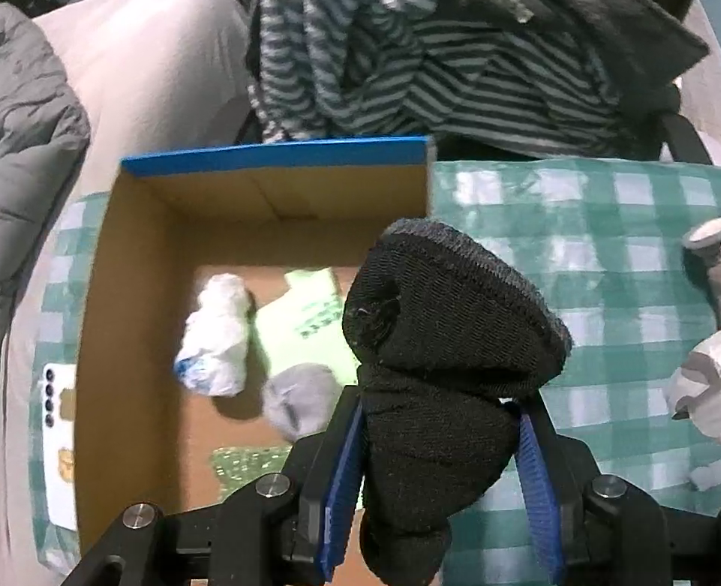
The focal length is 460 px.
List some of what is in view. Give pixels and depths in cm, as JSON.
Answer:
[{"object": "grey sock", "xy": [298, 404], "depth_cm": 29.7}, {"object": "white rolled sock", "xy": [216, 337], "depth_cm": 31.7}, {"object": "black sock", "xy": [449, 344], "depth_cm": 9.3}, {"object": "phone", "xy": [58, 449], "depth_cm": 35.8}]

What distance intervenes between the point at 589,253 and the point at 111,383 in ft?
1.233

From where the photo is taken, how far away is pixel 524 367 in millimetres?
92

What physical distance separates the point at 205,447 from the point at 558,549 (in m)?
0.330

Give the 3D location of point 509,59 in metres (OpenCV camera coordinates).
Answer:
(0.171, -0.282, 0.481)

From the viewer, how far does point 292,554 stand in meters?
0.068

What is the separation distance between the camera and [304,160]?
0.930 feet

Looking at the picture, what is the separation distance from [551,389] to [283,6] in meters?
0.426

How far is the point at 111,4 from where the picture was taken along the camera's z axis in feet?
3.084

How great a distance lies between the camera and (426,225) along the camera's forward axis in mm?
98

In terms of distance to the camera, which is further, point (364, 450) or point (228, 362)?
point (228, 362)

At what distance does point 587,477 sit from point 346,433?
5.2cm

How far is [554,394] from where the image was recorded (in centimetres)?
31.0

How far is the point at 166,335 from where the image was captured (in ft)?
1.191

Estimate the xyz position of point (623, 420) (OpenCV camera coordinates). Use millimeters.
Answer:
(194, 99, 296)

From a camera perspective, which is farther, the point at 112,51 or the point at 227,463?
the point at 112,51

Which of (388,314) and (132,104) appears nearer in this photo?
(388,314)

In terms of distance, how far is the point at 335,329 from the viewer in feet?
1.127
